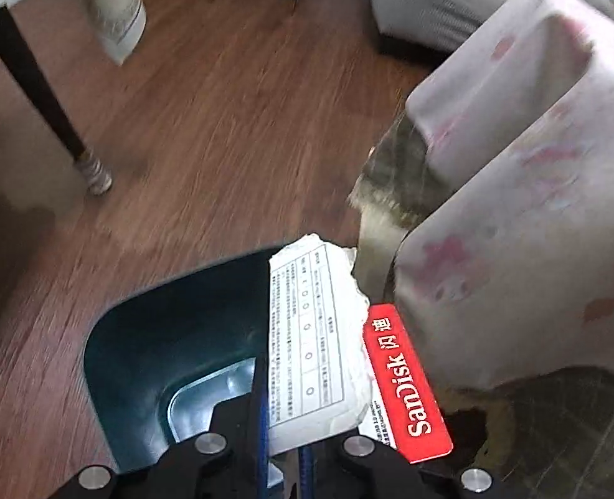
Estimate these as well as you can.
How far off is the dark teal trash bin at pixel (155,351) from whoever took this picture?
The depth is 394 mm.
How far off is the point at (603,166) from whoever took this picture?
The depth is 146 mm.
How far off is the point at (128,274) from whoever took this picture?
The depth is 569 mm.
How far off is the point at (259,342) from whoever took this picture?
The depth is 502 mm.
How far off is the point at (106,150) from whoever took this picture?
The depth is 694 mm.
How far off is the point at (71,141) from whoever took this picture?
The depth is 524 mm.
